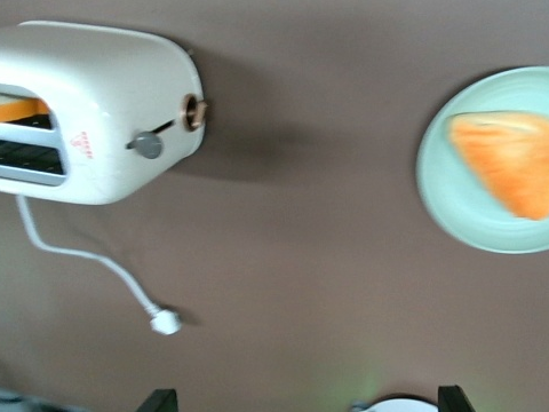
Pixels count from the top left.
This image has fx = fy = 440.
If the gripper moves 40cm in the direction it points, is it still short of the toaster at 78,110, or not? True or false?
False.

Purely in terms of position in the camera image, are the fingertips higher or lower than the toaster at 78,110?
Lower.

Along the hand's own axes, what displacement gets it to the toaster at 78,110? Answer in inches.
Left by 7.9in, up by 4.9in, forward by 8.2in.

